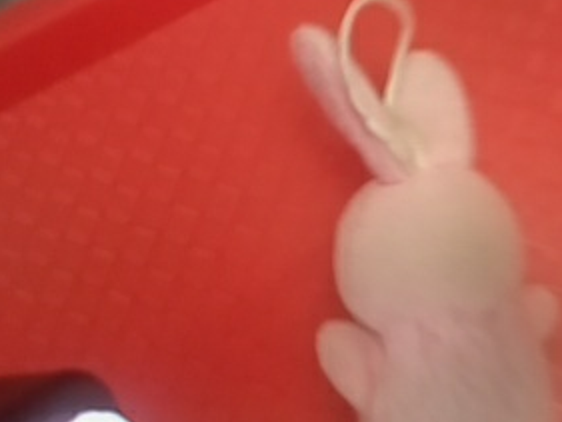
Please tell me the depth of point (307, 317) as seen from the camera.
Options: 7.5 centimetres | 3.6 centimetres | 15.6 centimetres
15.6 centimetres
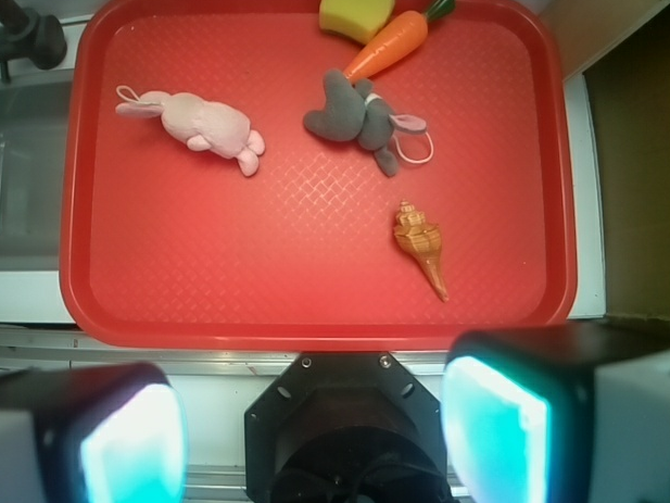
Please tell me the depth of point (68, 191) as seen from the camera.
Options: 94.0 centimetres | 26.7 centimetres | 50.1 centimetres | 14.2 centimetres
26.7 centimetres
